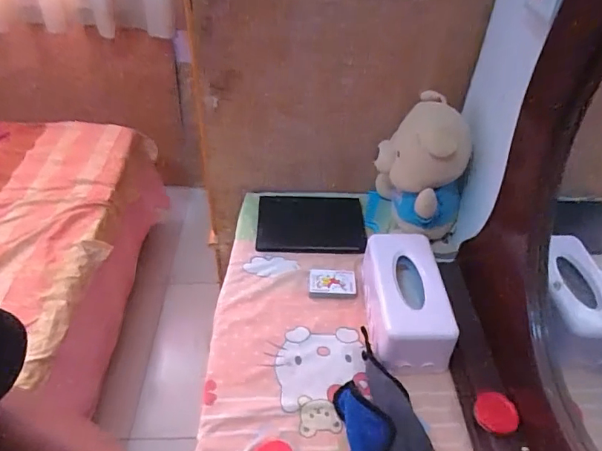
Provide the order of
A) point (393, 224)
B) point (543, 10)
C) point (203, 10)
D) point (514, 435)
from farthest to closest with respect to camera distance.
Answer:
1. point (393, 224)
2. point (203, 10)
3. point (514, 435)
4. point (543, 10)

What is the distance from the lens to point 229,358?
79.5 centimetres

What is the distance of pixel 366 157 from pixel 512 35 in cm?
47.6

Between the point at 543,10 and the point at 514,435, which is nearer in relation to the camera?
the point at 543,10

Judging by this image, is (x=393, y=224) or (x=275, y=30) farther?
(x=393, y=224)

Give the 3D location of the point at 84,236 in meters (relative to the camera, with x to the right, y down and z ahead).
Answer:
(-0.610, 0.032, 1.329)

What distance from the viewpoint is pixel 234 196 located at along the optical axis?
44.98 inches

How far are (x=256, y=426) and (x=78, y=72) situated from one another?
1.62 meters

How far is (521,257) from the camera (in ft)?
2.46

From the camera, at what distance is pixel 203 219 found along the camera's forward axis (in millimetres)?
2209

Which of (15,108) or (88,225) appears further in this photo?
(15,108)

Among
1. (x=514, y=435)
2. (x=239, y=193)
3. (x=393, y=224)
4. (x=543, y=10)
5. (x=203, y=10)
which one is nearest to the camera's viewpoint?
(x=543, y=10)

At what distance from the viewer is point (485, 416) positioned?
0.71m

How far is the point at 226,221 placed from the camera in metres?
1.21

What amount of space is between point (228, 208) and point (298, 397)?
22.36 inches

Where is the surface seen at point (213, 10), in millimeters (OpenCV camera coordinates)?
(-164, -404, 881)

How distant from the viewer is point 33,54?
175.1 cm

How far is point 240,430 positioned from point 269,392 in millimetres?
75

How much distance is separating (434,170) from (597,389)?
1.513 feet

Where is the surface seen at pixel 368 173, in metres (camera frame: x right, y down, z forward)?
(0.170, -0.129, 1.167)

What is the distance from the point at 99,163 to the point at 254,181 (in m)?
0.68

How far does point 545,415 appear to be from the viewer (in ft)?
2.13

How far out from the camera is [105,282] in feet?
5.82
